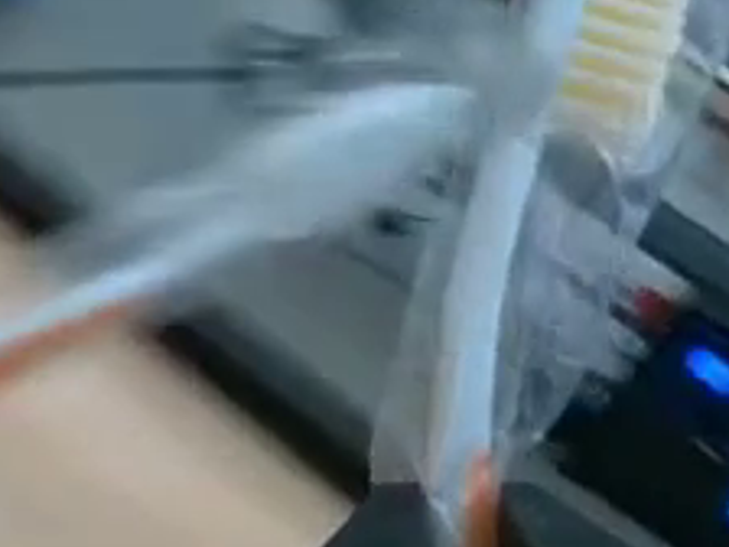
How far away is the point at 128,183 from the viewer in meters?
2.33

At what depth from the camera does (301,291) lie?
231.1cm

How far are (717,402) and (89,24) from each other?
2029mm

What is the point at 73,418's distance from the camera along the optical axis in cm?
28.8

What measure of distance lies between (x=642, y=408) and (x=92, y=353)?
2.08 meters

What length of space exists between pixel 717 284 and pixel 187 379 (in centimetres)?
220.2

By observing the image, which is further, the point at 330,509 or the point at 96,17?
the point at 96,17

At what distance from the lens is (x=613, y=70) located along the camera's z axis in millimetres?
125

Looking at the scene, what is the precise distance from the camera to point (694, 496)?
2.25m

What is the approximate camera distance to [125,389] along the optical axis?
1.014ft

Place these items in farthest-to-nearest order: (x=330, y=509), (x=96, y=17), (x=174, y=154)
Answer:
(x=96, y=17) > (x=174, y=154) > (x=330, y=509)

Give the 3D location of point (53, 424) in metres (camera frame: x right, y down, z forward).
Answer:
(-0.084, 0.041, 0.281)

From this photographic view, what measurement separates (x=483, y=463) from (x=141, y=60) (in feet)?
10.07

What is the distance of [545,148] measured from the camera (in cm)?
12.1

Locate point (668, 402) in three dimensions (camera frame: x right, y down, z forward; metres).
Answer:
(0.651, 0.277, 2.244)

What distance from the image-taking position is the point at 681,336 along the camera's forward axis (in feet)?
7.27

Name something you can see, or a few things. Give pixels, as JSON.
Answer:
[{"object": "wrapped toothbrush", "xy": [522, 242]}]

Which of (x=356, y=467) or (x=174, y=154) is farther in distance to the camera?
(x=174, y=154)
